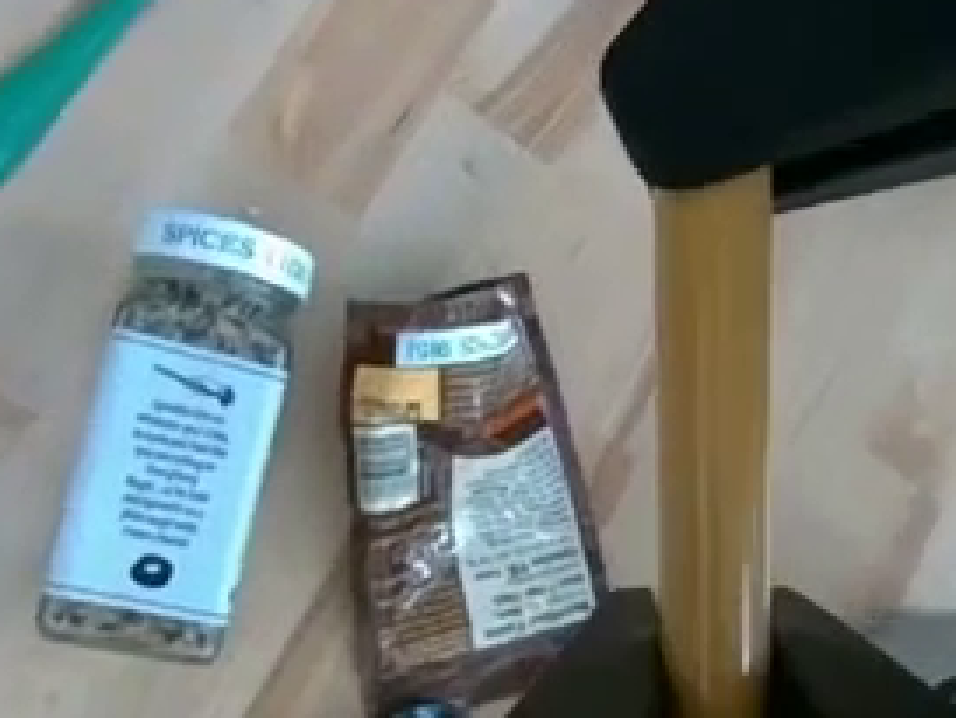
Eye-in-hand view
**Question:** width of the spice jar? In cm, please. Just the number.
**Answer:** 4.1

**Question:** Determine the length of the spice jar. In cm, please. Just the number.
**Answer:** 10.5

